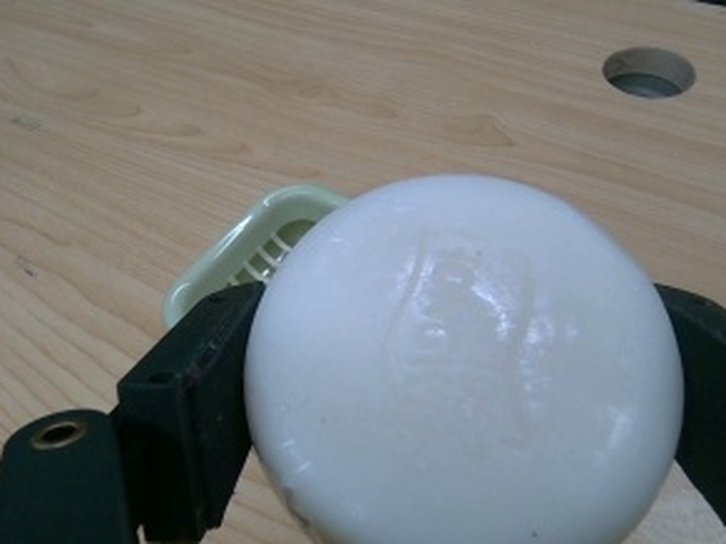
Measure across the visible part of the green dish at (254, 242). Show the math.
True size ≈ 8.3 cm
Opposite edges: (168, 329), (319, 186)
Size in the image = √((319 - 168)² + (329 - 186)²) = 208 px
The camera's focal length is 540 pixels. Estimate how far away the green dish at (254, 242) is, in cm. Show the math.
Depth = focal length · true size / size in the image = 540 · 8.3 / 208 = 21.5 cm
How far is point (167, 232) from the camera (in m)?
0.263
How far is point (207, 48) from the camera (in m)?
0.360
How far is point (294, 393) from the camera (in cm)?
7.3
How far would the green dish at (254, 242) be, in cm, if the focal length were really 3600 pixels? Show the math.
Depth = focal length · true size / size in the image = 3600 · 8.3 / 208 = 143.7 cm
